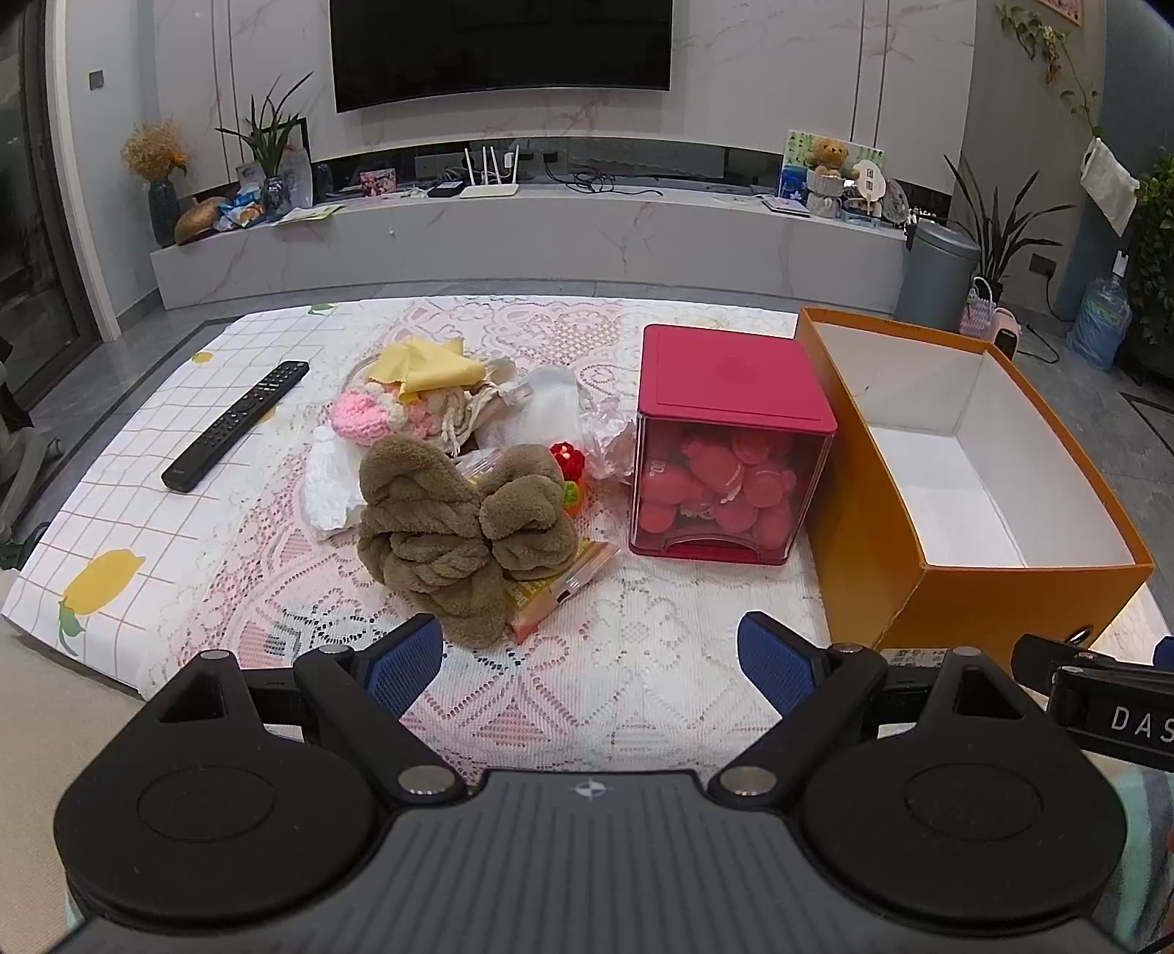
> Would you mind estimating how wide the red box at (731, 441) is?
11.7cm
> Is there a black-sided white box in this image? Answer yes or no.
No
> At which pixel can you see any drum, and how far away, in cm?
I can't tell, because I don't see any drum.
